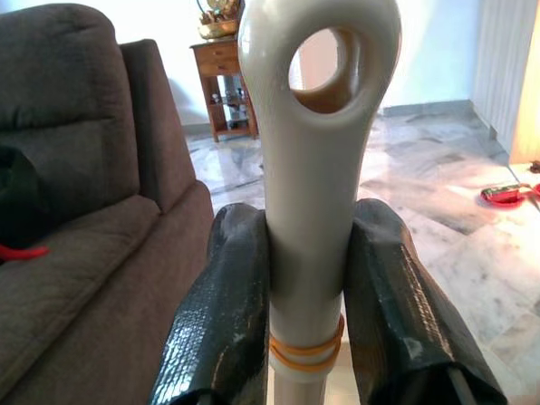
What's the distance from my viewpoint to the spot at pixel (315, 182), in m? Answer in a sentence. The spot at pixel (315, 182) has a depth from the camera of 0.071 metres.
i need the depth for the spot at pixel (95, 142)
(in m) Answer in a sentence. From the lens, the spot at pixel (95, 142) is about 0.784 metres away.
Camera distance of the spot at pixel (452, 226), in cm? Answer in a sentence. In this image, the depth of the spot at pixel (452, 226) is roughly 138.1 centimetres.
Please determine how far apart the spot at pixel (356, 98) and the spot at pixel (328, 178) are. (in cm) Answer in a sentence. The Euclidean distance from the spot at pixel (356, 98) to the spot at pixel (328, 178) measures 1.6 centimetres.
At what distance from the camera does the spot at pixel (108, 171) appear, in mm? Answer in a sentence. The range from the camera to the spot at pixel (108, 171) is 794 millimetres.
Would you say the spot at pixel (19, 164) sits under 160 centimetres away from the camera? Yes
